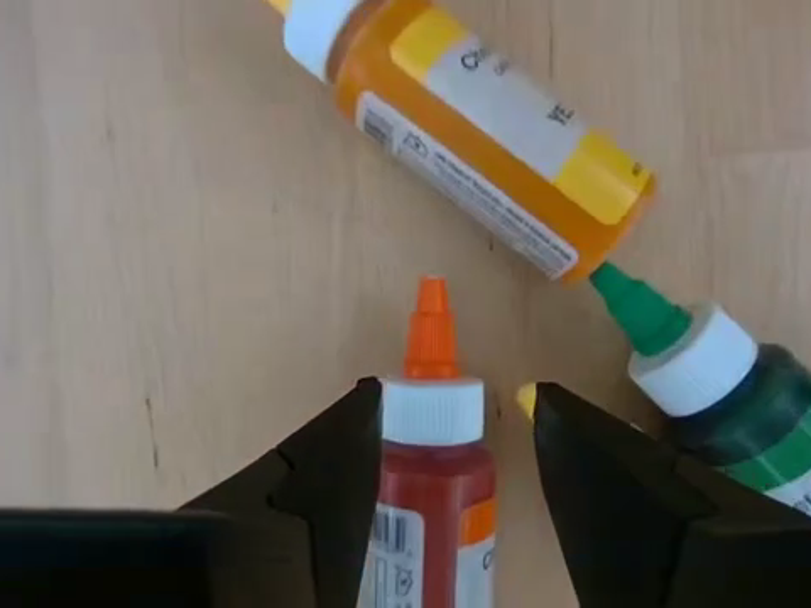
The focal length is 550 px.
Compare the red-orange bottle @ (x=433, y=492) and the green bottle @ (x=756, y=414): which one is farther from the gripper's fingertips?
green bottle
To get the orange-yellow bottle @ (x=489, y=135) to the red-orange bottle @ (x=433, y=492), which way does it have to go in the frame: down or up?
down
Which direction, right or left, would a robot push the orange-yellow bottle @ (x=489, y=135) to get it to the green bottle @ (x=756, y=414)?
right
